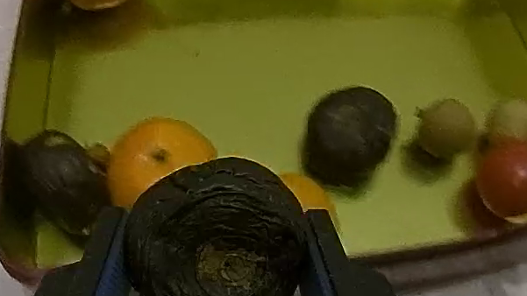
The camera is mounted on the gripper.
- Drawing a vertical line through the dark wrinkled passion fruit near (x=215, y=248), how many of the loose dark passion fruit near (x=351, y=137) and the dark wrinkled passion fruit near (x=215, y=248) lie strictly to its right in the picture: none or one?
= one
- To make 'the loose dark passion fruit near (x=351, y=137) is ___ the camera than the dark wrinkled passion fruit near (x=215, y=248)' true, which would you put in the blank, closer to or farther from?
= farther from
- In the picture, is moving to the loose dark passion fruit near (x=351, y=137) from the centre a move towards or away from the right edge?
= towards
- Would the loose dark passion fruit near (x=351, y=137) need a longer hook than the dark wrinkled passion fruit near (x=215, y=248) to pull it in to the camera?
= yes
